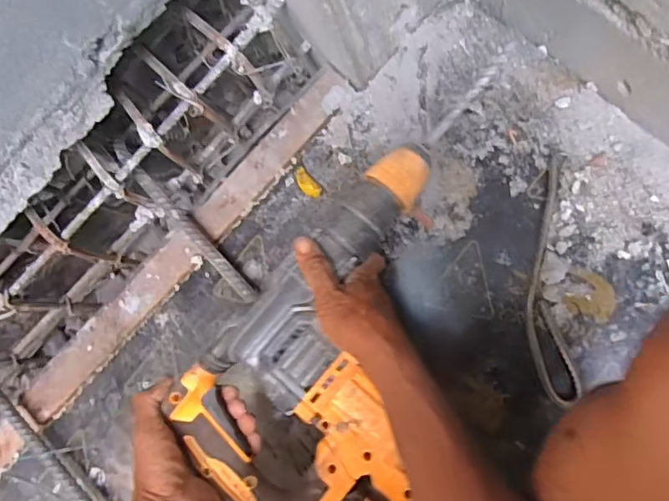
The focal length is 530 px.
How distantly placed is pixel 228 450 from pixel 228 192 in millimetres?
327

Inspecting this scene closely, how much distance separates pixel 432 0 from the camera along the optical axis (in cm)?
63.9

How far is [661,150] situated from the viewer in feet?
1.905

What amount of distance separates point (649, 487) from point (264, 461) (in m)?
0.472

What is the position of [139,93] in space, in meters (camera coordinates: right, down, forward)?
(-0.262, -0.211, 0.711)

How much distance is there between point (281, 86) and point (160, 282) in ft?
0.991

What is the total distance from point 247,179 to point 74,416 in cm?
38.6

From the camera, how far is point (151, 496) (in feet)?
1.417

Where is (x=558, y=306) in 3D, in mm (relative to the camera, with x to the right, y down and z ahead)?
(248, 63, 586)

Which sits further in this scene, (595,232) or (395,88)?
(395,88)

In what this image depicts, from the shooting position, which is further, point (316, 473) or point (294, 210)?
point (294, 210)

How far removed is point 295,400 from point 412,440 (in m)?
0.130

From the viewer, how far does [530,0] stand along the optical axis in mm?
566

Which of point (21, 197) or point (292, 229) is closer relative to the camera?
point (21, 197)

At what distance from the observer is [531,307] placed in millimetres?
589

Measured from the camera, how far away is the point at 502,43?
2.056ft

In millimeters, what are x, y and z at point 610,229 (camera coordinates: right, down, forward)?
(304, -24, 584)

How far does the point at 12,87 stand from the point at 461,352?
1.714 feet

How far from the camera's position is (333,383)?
1.536ft

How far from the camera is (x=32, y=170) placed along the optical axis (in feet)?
1.806

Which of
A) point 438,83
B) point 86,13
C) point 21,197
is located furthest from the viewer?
point 438,83

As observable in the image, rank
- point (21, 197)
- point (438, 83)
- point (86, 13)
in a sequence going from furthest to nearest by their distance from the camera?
point (438, 83), point (21, 197), point (86, 13)

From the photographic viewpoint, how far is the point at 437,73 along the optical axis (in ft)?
2.101
